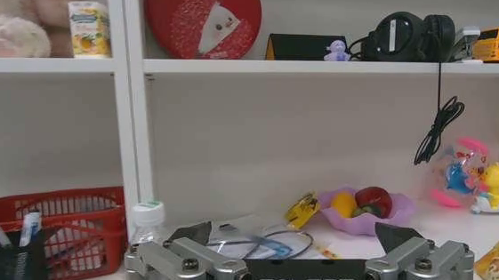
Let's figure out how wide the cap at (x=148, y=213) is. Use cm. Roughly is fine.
Close to 3 cm.
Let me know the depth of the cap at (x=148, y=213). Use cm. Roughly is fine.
That's 36 cm.
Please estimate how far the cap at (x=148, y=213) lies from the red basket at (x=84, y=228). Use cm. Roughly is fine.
Estimated: 24 cm.
